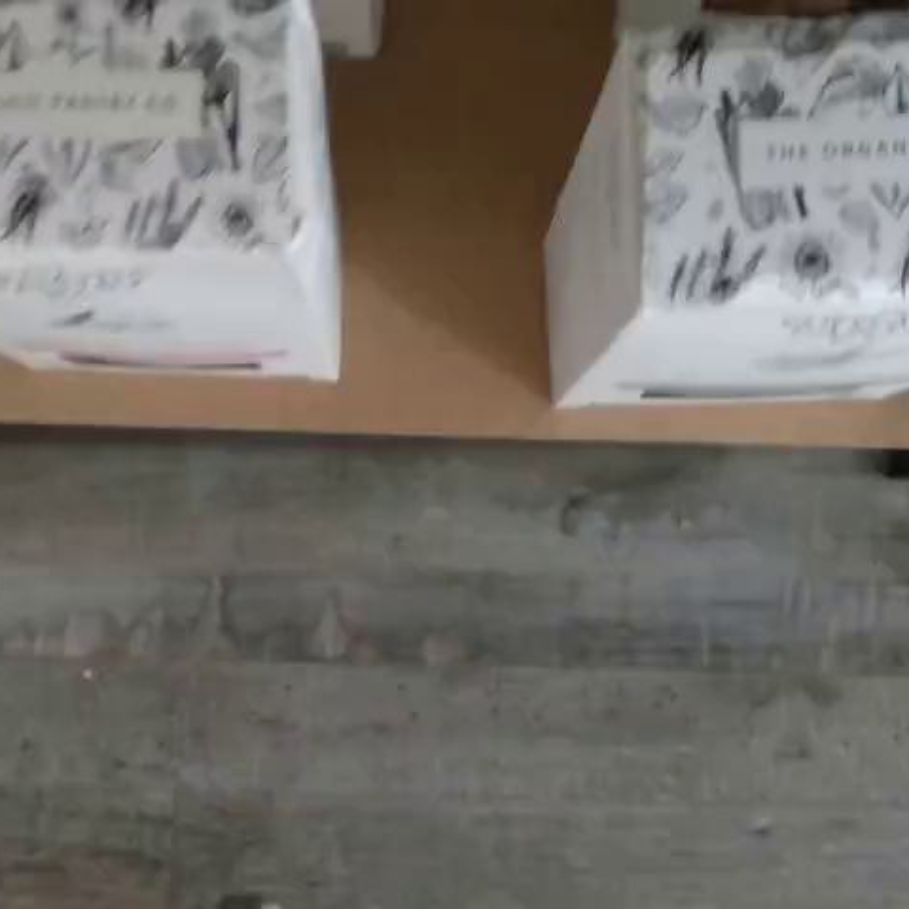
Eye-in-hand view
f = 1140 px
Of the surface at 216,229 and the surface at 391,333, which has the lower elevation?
the surface at 391,333
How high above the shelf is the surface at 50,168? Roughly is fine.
7 in
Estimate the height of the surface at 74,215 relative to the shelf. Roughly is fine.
7 in
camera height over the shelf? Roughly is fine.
17 in
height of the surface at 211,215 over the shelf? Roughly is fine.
7 in
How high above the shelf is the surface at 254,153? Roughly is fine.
7 in
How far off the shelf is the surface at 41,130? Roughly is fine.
7 in
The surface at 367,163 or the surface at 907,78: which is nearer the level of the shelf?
the surface at 367,163
